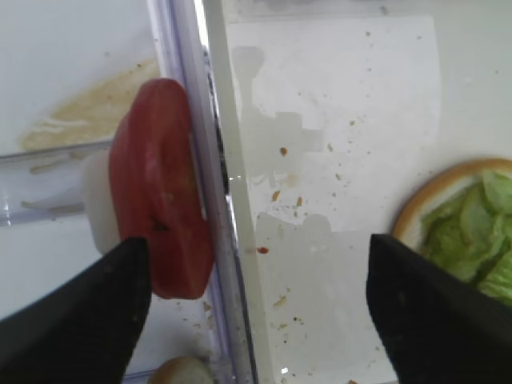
Input: Measure the gap from the fingertips to the upright red tomato slices. [centimeters]
Output: 4
Input: Before approaching the cream tray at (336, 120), how far must I move horizontally and vertically to be lined up in centimeters?
Output: right 4; up 2
Input: If the end effector travels 20 cm straight along where it's pointed, does it stop short of the cream tray? Write 1 for yes and 0 for no.
Output: 0
